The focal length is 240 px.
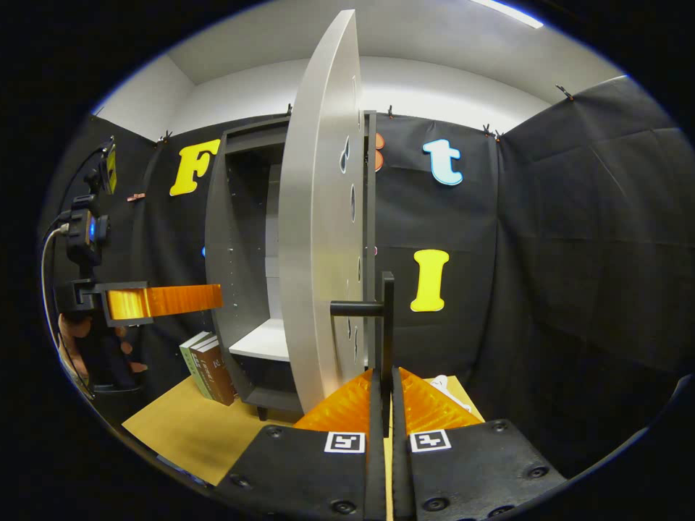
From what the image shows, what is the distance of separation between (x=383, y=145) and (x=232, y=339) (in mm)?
1024

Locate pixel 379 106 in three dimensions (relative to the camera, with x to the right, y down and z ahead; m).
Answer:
(0.127, -0.888, 0.922)

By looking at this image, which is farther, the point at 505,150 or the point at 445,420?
the point at 505,150

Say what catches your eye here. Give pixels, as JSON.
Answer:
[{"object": "table", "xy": [197, 434]}, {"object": "cabinet door", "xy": [320, 238]}]

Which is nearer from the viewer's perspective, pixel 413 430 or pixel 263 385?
pixel 413 430

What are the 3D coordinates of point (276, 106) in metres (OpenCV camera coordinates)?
(-0.402, -0.897, 0.914)

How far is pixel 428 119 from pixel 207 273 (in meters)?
1.19

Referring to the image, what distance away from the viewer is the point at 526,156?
69.7 centimetres

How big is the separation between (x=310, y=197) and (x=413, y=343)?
40.74 inches

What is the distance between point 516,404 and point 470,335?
48.6 centimetres

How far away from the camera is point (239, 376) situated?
53.3 centimetres

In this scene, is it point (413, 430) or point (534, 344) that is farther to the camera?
point (534, 344)

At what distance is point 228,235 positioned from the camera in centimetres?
54.9

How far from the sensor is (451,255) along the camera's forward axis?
953 mm

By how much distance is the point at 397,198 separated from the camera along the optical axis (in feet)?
3.07

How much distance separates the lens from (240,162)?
0.55 m

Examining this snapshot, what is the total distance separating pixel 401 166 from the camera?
36.62 inches

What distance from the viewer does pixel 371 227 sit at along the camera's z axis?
441 millimetres
